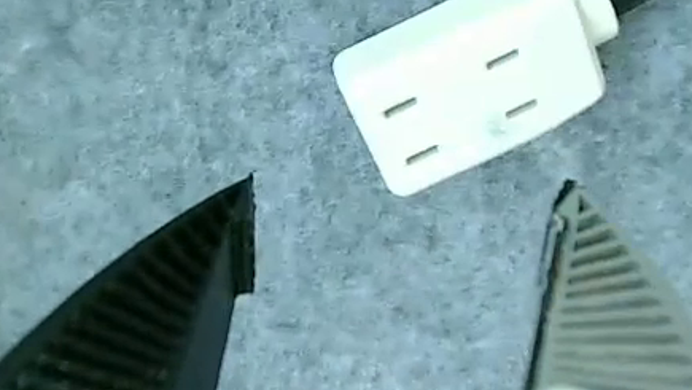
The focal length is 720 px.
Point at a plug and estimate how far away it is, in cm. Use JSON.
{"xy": [497, 64], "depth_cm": 13.9}
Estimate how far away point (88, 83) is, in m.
0.163
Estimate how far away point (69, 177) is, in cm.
17.3
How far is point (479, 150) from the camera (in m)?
0.146
